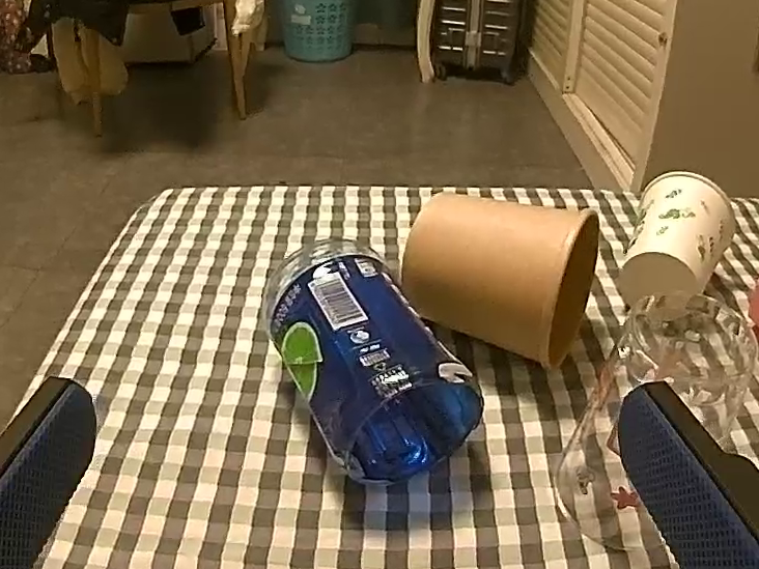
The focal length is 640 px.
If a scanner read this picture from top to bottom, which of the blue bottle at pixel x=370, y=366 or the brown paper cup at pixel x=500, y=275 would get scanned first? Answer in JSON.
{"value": "the brown paper cup"}
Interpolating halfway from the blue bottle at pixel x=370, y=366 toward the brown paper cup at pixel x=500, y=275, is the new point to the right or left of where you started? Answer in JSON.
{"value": "right"}
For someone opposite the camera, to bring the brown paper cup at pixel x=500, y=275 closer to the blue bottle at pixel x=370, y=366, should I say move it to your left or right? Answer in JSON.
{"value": "right"}
